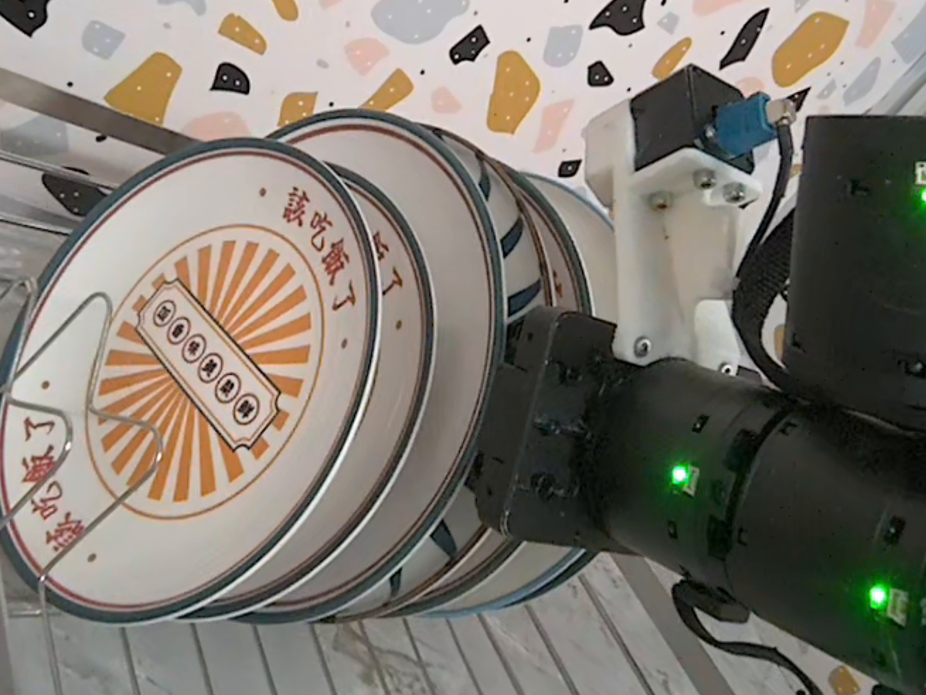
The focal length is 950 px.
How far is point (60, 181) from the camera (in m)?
0.58
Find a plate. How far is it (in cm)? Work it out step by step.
Location: (193, 350)
Edges: (123, 622), (250, 140)
Size in the image = √((250 - 123)² + (622 - 140)²) = 498 px
Real size ≈ 17.8 cm
Distance from the camera = focal length × real size / size in the image = 950 × 17.8 / 498 = 34.0 cm
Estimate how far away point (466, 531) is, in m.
0.36
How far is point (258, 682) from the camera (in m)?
0.40
